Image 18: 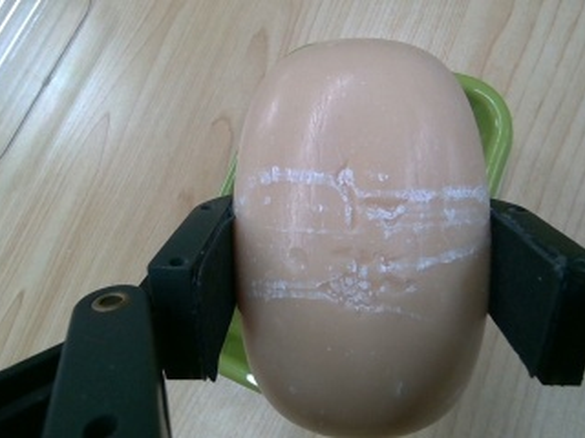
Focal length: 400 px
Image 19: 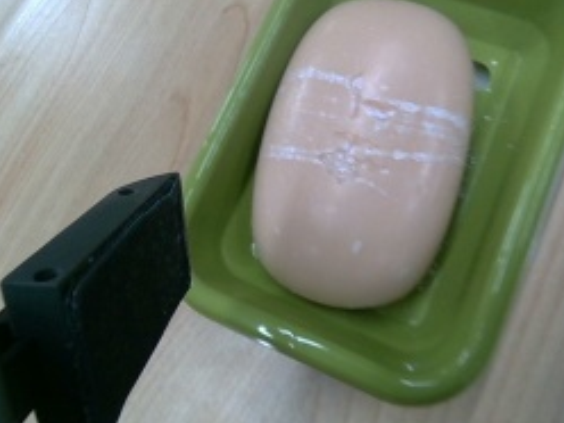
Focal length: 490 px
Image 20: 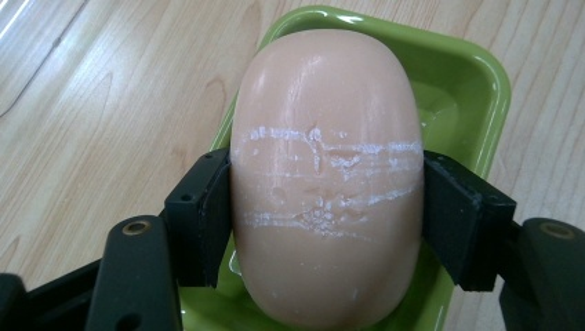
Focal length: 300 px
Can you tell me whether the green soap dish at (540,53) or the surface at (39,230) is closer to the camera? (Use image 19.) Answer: the green soap dish at (540,53)
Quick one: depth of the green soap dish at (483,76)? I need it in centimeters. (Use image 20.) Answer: 10.3 centimeters
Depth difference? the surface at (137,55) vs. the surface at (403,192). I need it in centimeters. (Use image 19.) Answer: 7.2 centimeters
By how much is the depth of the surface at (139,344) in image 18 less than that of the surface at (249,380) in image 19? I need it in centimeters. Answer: 10.3 centimeters
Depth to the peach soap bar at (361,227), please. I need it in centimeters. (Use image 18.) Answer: 7.6 centimeters
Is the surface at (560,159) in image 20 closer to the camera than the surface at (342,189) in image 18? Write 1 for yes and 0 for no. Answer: 0
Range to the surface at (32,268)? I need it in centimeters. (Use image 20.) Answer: 15.0 centimeters
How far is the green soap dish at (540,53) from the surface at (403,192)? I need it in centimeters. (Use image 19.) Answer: 6.8 centimeters
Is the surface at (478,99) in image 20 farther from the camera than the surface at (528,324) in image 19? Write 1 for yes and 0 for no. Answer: 0
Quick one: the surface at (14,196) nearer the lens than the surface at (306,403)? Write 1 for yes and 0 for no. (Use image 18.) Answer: 0
